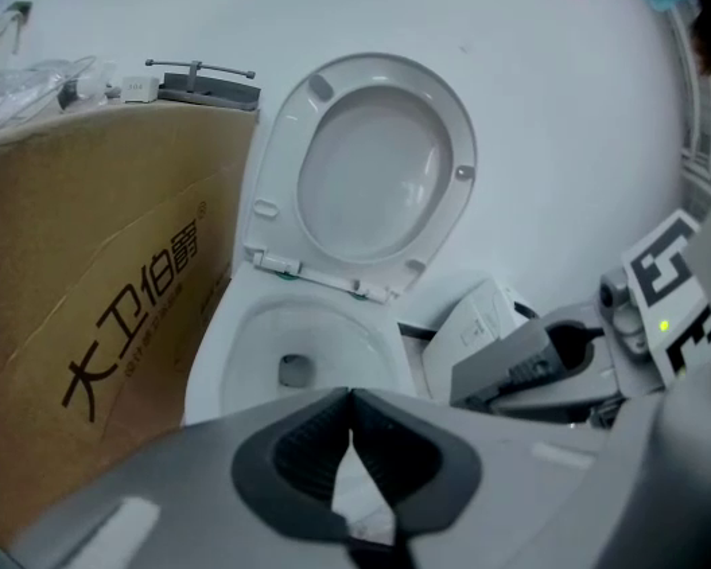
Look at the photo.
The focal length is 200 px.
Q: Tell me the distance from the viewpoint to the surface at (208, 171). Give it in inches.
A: Looks like 11.4 in.
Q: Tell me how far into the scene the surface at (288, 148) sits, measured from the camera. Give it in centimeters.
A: It's about 26.1 cm away.
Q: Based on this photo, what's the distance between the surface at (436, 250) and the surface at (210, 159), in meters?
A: Best guess: 0.465 m.
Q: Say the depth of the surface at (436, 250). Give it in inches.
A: That's 15.7 in.
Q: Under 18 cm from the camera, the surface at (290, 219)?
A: no
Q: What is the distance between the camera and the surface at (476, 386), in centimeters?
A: I'd say 14.3 cm.
